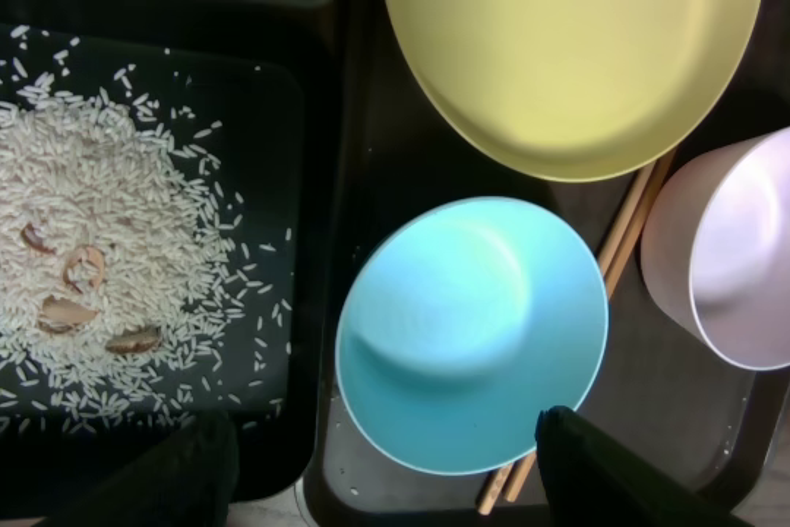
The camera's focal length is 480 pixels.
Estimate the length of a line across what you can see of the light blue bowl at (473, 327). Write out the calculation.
Real size ≈ 12.0 cm
Edges: (364, 434), (577, 234)
Size in the image = √((577 - 364)² + (434 - 234)²) = 292 px
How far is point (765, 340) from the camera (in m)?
0.247
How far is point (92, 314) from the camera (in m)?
0.197
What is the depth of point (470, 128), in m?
0.215
